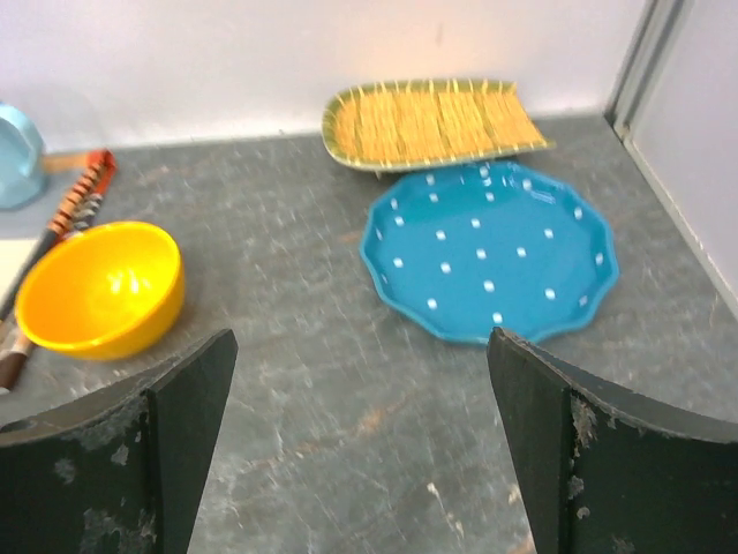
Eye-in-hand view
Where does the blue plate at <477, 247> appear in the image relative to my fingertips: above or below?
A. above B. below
A
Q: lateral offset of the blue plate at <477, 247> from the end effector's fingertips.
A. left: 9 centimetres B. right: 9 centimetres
B
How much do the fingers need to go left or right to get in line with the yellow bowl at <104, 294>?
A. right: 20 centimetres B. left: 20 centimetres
B
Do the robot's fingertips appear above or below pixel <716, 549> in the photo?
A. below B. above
B
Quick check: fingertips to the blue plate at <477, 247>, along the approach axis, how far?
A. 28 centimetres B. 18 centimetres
B
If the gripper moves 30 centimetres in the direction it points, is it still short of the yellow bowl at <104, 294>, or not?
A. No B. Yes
A
